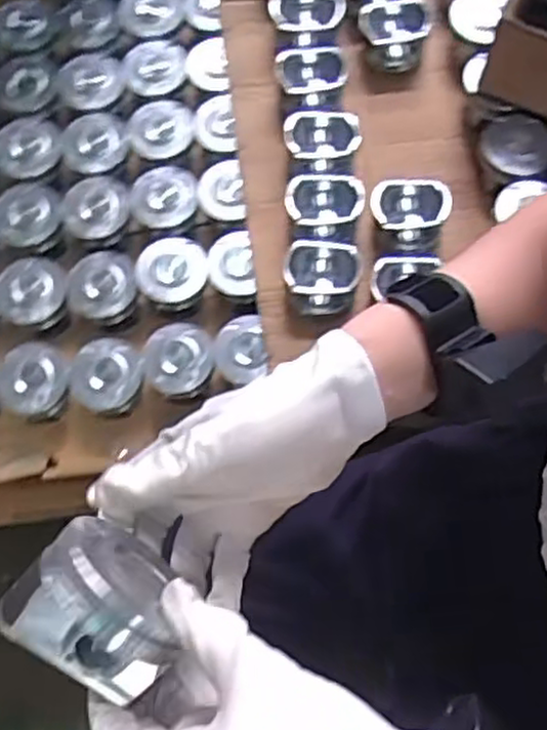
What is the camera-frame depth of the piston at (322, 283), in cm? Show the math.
Edges: (283, 272), (361, 272)
Actual size across the line of sight ~ 8.1 cm
Size in pixels = 361 - 283 = 78 px
Focal length ~ 740 px
Distance from the camera = focal length * actual size / size in pixels = 740 * 8.1 / 78 = 76.8 cm
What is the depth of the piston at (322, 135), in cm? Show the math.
Edges: (283, 137), (360, 133)
Actual size across the line of sight ~ 8.5 cm
Size in pixels = sqrt((360 - 283)**2 + (137 - 133)**2) = 77 px
Distance from the camera = focal length * actual size / size in pixels = 740 * 8.5 / 77 = 81.7 cm
